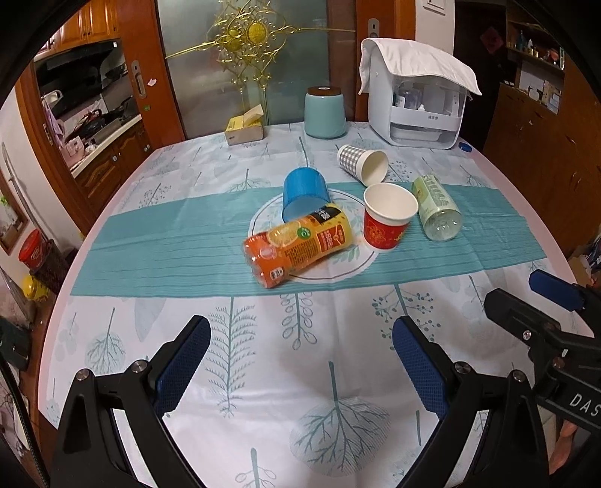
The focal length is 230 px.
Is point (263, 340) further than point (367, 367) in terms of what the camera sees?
Yes

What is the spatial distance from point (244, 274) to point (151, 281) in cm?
15.0

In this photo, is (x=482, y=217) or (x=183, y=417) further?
(x=482, y=217)

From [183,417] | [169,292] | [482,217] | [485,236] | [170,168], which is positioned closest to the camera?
[183,417]

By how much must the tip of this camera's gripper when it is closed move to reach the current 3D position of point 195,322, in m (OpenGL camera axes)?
(-0.049, 0.002, 0.031)

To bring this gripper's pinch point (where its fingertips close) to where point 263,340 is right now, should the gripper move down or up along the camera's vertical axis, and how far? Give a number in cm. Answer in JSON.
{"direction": "down", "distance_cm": 5.8}

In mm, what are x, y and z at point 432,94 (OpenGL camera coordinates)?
(334, 400, -401)

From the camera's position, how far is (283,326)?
24.7 centimetres

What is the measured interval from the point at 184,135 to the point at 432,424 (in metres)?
0.934

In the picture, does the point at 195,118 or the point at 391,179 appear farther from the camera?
the point at 195,118

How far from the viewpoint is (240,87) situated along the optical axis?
0.572 metres

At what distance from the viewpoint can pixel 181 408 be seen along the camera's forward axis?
0.184 meters

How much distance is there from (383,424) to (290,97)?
2.659 feet

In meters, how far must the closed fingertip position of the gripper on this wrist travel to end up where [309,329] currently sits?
0.122

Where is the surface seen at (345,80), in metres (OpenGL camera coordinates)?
(0.149, 0.565, -0.580)

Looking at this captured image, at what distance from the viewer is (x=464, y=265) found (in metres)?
0.278

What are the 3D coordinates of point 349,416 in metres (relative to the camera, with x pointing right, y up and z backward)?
(0.048, -0.155, -0.179)

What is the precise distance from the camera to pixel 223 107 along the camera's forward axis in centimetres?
61.5

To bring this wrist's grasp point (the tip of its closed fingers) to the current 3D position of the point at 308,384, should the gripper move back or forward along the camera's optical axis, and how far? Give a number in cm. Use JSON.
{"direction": "forward", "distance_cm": 7.4}

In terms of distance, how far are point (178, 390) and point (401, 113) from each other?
0.599 m

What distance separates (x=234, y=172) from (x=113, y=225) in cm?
30.6

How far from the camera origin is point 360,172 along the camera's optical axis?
1.209 ft

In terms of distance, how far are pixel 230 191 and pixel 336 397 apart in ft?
1.251

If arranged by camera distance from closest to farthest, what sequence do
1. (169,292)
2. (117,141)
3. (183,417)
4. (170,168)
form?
(183,417) < (169,292) < (170,168) < (117,141)

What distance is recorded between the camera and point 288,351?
0.228 metres

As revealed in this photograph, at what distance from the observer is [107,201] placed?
40.62 inches

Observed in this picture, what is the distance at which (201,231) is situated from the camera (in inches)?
13.82
